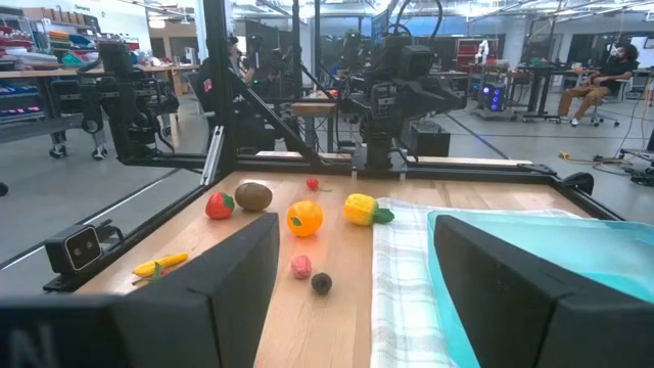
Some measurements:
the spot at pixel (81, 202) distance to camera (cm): 260
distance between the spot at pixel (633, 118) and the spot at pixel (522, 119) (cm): 128
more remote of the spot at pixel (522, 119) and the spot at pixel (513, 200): spot at pixel (522, 119)
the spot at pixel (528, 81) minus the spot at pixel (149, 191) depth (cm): 197
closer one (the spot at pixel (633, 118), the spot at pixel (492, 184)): spot at pixel (492, 184)
